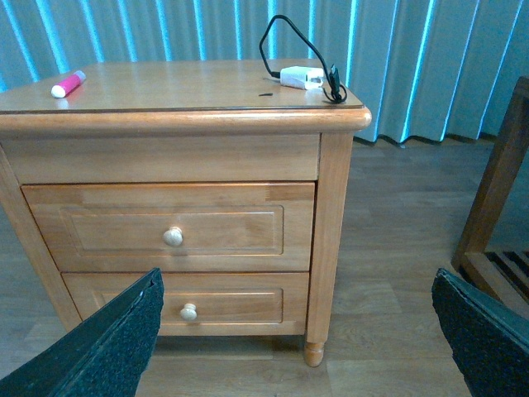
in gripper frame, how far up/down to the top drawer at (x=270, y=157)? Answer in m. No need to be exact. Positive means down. 0.08
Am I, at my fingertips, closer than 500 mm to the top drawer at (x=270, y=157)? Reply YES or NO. YES
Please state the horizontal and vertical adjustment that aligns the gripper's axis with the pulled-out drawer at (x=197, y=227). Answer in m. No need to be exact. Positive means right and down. (-0.10, 0.18)
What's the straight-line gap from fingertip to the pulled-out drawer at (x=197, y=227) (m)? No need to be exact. 0.35
